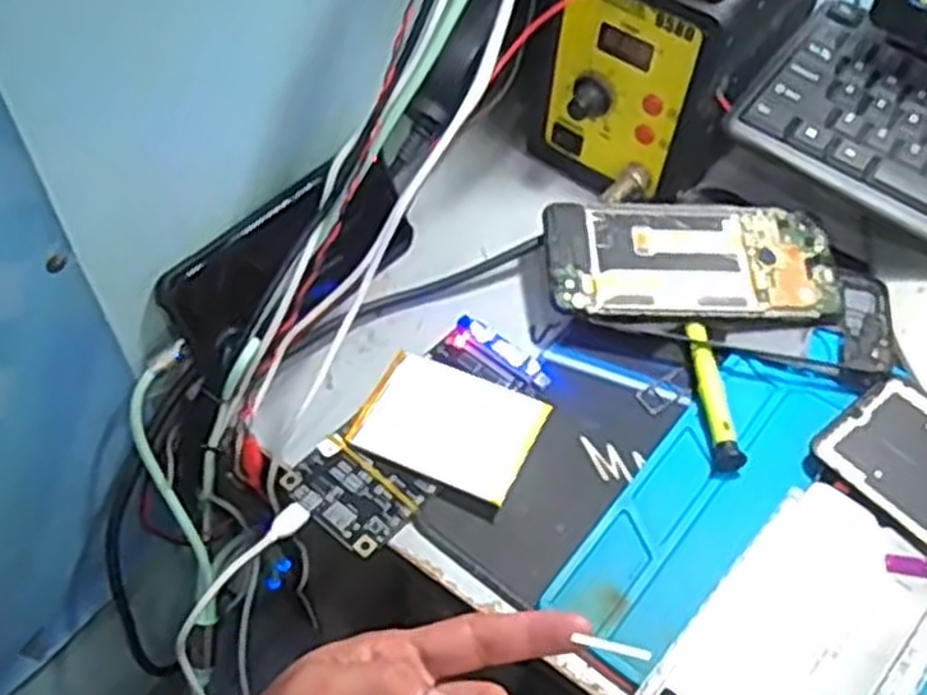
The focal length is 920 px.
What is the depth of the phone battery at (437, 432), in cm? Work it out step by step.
Edge pixels: (371, 391), (526, 460)
Actual size across the line of sight ≈ 8.7 cm
Size in the image = √((526 − 371)² + (460 − 391)²) = 170 px
Distance from the camera = focal length × actual size / size in the image = 920 × 8.7 / 170 = 47.1 cm
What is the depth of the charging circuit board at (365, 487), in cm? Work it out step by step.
Edge pixels: (306, 455), (403, 528)
Actual size across the line of sight ≈ 6.0 cm
Size in the image = √((403 − 306)² + (528 − 455)²) = 121 px
Distance from the camera = focal length × actual size / size in the image = 920 × 6.0 / 121 = 45.6 cm
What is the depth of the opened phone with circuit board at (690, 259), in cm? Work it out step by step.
Edge pixels: (545, 262), (836, 270)
Actual size across the line of sight ≈ 16.1 cm
Size in the image = √((836 − 545)² + (270 − 262)²) = 291 px
Distance from the camera = focal length × actual size / size in the image = 920 × 16.1 / 291 = 50.9 cm
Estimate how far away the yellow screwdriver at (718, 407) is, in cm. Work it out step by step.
Edge pixels: (694, 322), (732, 474)
Actual size across the line of sight ≈ 8.1 cm
Size in the image = √((732 − 694)² + (474 − 322)²) = 157 px
Distance from the camera = focal length × actual size / size in the image = 920 × 8.1 / 157 = 47.5 cm
